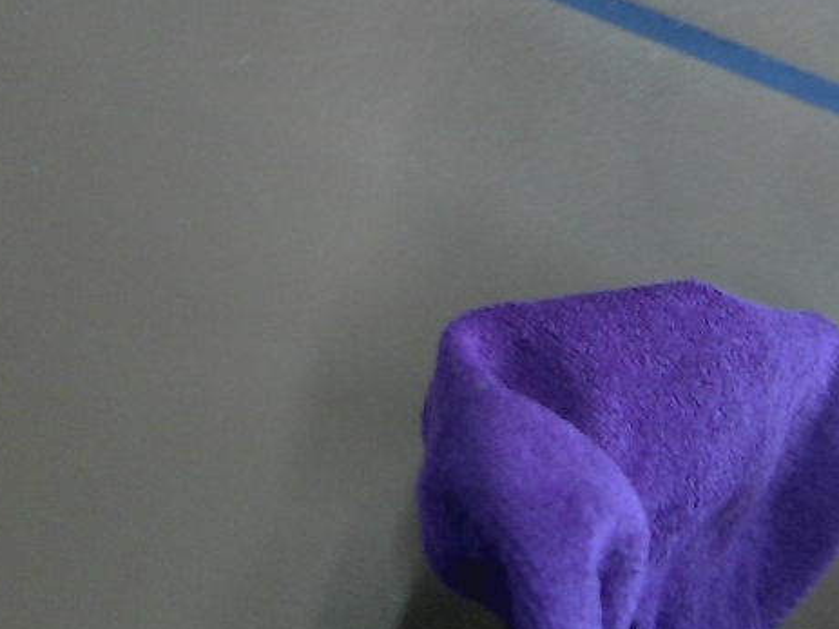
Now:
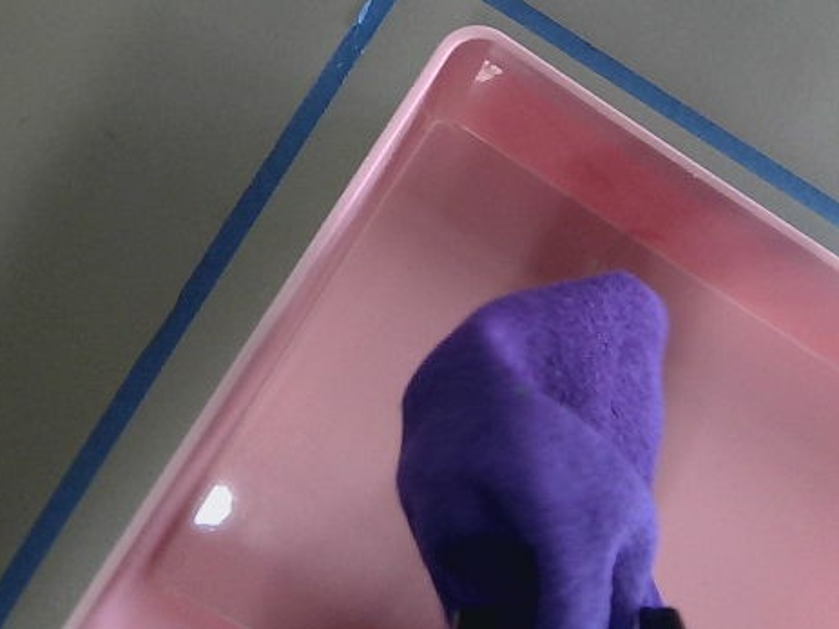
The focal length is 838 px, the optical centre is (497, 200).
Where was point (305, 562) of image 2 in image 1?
out of view
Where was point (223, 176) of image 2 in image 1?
out of view
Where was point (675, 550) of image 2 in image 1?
out of view
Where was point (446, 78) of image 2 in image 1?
out of view
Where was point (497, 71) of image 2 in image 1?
out of view
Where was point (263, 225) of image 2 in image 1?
out of view
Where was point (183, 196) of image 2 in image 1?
out of view
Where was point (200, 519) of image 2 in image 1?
out of view
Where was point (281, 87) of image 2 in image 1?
out of view
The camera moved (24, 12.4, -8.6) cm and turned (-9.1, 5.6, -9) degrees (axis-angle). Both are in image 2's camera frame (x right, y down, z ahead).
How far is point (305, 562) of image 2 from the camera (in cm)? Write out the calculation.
Match in image 1: out of view, so can't triangulate
Depth by eye: about 33.9 cm
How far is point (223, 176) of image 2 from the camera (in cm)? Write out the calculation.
Match in image 1: out of view, so can't triangulate
Depth by eye: about 34.9 cm
